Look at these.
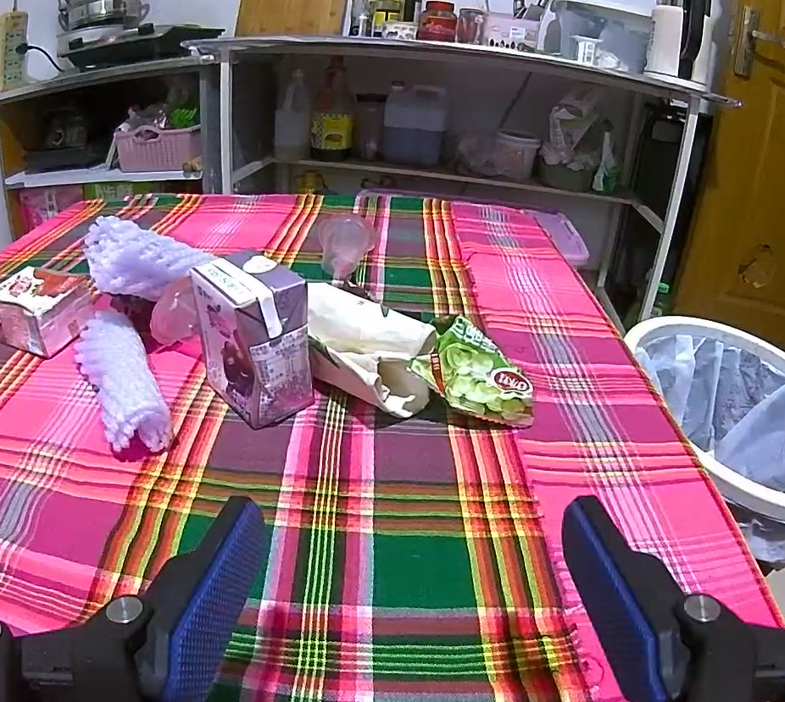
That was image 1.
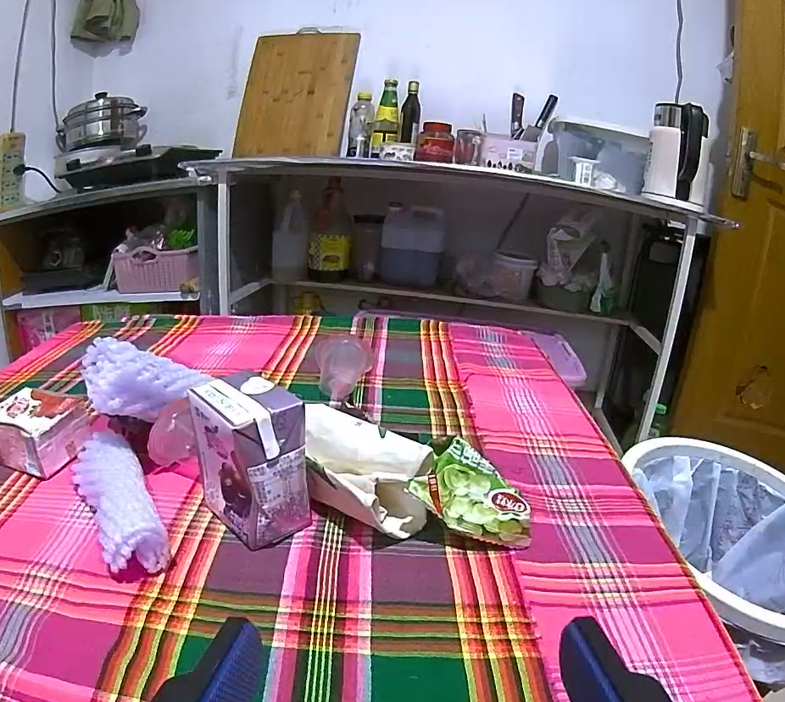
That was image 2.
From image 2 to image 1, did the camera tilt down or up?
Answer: down
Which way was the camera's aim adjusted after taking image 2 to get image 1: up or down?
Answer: down
